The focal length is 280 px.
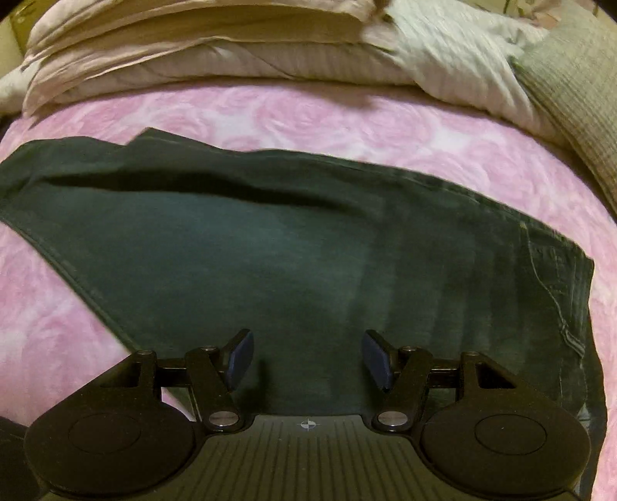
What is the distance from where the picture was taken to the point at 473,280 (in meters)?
0.198

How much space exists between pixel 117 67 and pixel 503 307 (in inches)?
24.28

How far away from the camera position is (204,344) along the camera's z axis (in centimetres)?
17.9

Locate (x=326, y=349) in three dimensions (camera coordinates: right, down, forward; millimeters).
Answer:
(15, 51, 174)

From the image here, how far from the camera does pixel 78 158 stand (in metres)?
0.293

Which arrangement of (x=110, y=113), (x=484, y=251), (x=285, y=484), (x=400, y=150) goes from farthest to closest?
1. (x=110, y=113)
2. (x=400, y=150)
3. (x=484, y=251)
4. (x=285, y=484)

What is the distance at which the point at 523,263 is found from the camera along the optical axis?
208mm

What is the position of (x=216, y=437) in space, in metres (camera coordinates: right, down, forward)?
(-0.018, 0.036, 0.052)

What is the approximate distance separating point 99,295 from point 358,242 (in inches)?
8.46

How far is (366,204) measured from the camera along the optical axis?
0.233m

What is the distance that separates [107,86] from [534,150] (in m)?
0.737

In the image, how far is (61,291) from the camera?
203 millimetres

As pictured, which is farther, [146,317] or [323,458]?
[146,317]

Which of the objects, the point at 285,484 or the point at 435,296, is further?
the point at 435,296

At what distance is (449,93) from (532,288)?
0.293 meters

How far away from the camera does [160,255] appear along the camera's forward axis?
21.6cm

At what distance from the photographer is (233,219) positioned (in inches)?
9.10

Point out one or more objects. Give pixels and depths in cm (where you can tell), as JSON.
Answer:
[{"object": "pink rose-patterned bedspread", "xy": [309, 112], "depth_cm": 31.9}, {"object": "folded beige blanket", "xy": [193, 50], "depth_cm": 31.9}, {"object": "grey ribbed pillow", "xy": [571, 89]}]
